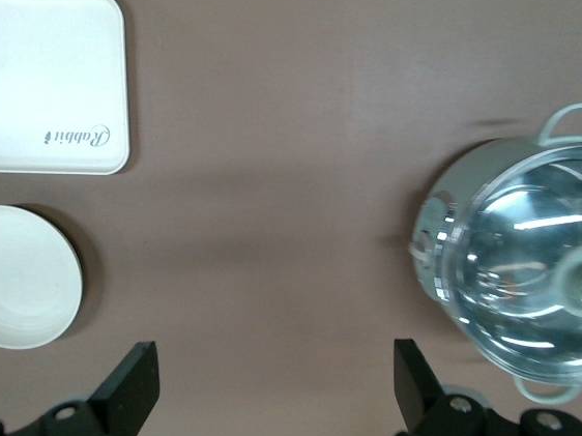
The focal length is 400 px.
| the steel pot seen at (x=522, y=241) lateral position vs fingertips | right by 0.23 metres |
